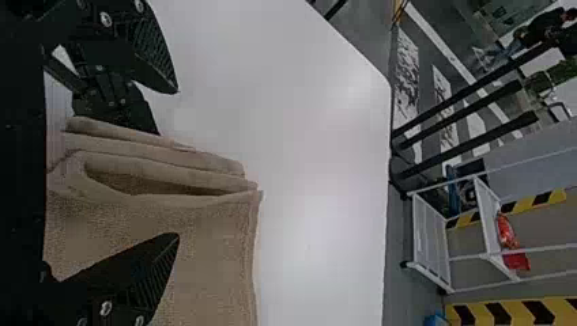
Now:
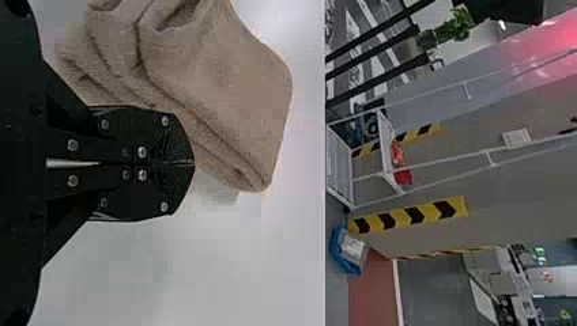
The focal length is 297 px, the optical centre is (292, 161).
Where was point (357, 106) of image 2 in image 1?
[450, 169]
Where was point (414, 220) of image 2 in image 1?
[539, 320]
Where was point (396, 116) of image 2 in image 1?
[501, 181]
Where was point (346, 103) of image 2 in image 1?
[438, 167]
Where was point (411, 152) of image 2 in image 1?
[525, 227]
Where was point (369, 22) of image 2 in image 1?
[464, 78]
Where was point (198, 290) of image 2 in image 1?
out of view
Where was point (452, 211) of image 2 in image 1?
out of view
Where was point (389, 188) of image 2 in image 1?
[499, 272]
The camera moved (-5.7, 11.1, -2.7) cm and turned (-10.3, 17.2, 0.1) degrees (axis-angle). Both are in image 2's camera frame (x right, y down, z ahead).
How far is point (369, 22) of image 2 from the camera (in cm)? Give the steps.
Same point in image 1: (464, 78)
Lens distortion: small
With the camera's turn undone = (464, 78) rotated by (10.3, -17.2, -0.1) degrees = (367, 30)
Shift in y = 30 − 22 = 8 px, too small to triangulate
Depth ≈ 509.2 cm
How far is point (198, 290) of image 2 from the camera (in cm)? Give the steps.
Same point in image 1: out of view, so can't triangulate
Depth ≈ 24.4 cm
